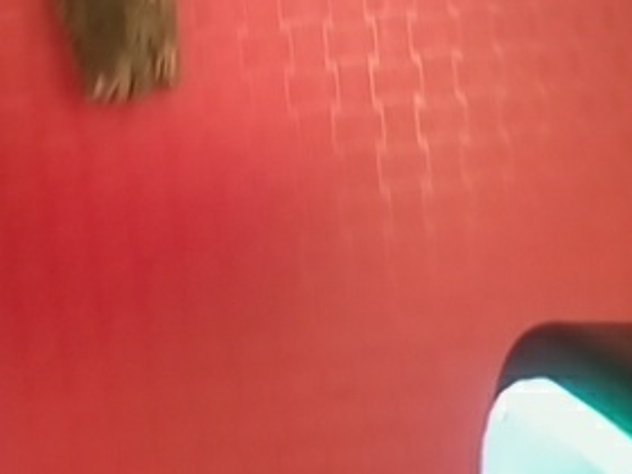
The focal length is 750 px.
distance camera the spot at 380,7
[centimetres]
It's 15 cm away.
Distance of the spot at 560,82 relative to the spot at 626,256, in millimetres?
Straight line: 39 mm.
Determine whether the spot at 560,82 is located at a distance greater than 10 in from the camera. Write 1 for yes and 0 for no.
0
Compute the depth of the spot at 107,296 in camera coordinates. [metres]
Close to 0.15 m.
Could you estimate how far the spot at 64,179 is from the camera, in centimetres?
Its depth is about 14 cm.
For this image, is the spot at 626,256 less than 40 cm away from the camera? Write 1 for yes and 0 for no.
1
